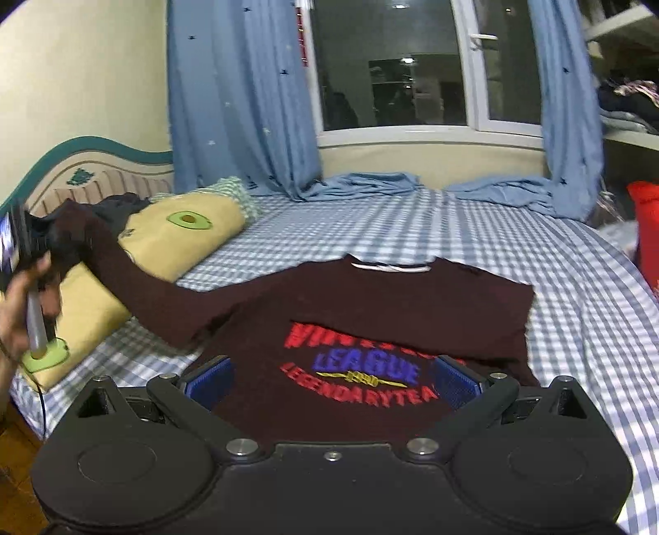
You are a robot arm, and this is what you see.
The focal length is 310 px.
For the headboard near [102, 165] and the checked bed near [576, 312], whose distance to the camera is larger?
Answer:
The headboard.
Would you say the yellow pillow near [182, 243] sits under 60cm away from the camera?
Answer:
No.
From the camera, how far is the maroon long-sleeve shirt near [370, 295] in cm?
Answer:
58.0cm.
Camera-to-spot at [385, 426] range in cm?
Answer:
32.2cm.
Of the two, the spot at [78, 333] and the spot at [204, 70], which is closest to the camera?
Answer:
The spot at [78, 333].
